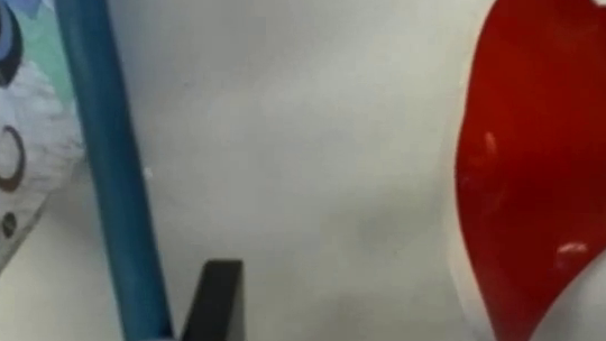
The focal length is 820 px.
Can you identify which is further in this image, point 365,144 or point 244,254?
point 244,254

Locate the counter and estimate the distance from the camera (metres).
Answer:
(303,81), 0.222 metres

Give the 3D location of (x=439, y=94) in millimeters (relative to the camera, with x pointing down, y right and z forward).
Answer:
(-20, 36, 217)

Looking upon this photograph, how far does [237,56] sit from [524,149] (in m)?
0.079

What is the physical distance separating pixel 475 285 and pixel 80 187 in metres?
0.121

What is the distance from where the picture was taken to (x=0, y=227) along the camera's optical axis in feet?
0.537

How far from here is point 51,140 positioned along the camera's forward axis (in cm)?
19.0

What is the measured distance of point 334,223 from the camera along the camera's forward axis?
0.240 meters

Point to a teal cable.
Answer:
(88, 61)

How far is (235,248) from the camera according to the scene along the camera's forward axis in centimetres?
25.0

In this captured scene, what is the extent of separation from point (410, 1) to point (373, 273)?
8.2cm

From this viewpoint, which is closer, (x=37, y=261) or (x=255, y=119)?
(x=255, y=119)

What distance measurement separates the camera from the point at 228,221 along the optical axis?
0.807 feet

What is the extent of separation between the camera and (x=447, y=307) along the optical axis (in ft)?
0.805

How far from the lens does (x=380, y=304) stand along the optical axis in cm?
24.9

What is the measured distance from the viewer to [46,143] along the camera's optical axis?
187mm

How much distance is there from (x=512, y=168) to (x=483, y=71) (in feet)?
0.088

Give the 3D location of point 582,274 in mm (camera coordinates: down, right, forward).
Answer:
(30, 79, 232)

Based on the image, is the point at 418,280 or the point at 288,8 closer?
the point at 288,8
